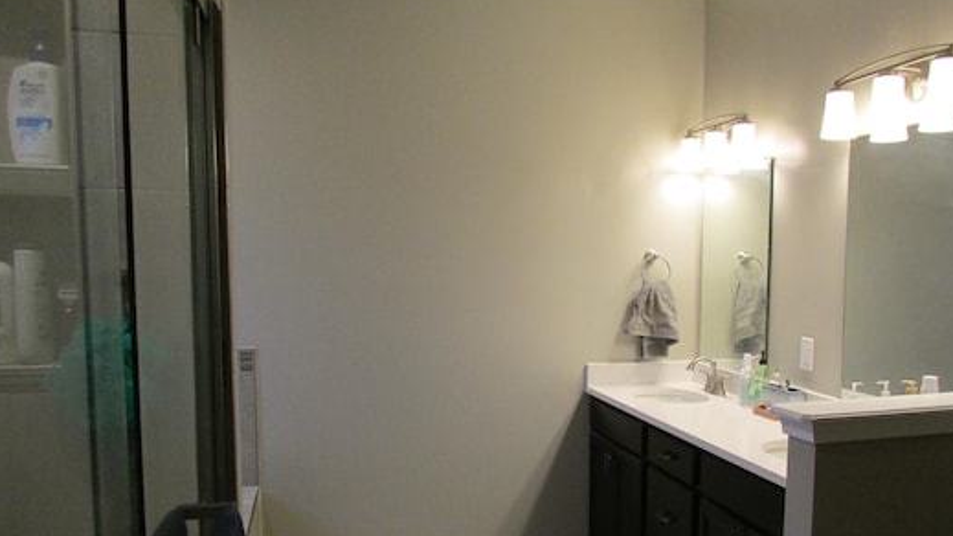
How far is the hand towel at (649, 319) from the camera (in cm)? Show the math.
Endpoints: (649, 278), (649, 359)
Actual size ≈ 36.3 cm
Size in pixels = 359 - 278 = 81 px
Focal length ≈ 820 px
Depth = focal length × actual size / size in pixels = 820 × 36.3 / 81 = 367.5 cm
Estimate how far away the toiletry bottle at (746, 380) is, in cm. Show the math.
Endpoints: (748, 353), (744, 406)
Actual size ≈ 21.3 cm
Size in pixels = √((748 - 744)² + (406 - 353)²) = 53 px
Depth = focal length × actual size / size in pixels = 820 × 21.3 / 53 = 329.5 cm
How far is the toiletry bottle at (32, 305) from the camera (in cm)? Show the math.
Endpoints: (30, 248), (33, 362)
Actual size ≈ 14.3 cm
Size in pixels = √((33 - 30)² + (362 - 248)²) = 114 px
Depth = focal length × actual size / size in pixels = 820 × 14.3 / 114 = 102.9 cm
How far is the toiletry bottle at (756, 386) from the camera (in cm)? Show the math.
Endpoints: (760, 361), (753, 405)
Actual size ≈ 17.8 cm
Size in pixels = √((760 - 753)² + (405 - 361)²) = 45 px
Depth = focal length × actual size / size in pixels = 820 × 17.8 / 45 = 324.4 cm
